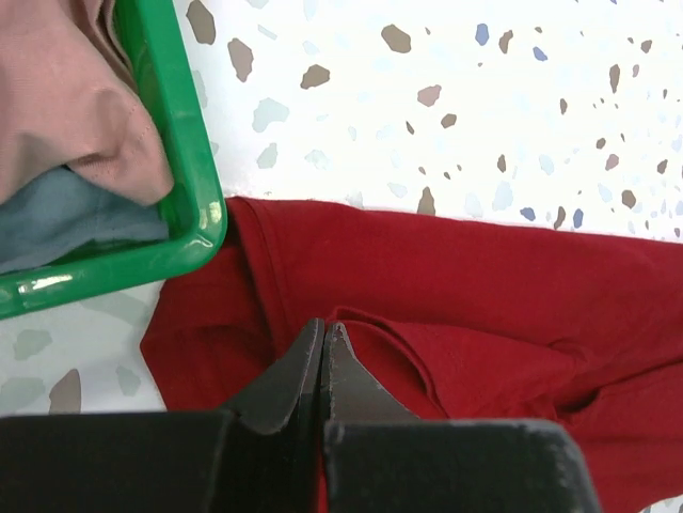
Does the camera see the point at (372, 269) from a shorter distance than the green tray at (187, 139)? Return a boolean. False
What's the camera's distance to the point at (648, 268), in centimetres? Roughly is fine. I'd estimate 34 cm.
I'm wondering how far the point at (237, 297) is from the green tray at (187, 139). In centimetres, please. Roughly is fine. Looks like 8 cm.
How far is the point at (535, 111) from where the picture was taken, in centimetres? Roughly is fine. The depth is 30 cm.
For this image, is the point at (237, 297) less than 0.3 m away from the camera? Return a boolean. True
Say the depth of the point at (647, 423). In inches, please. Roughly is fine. The point at (647, 423) sits about 14 in away.
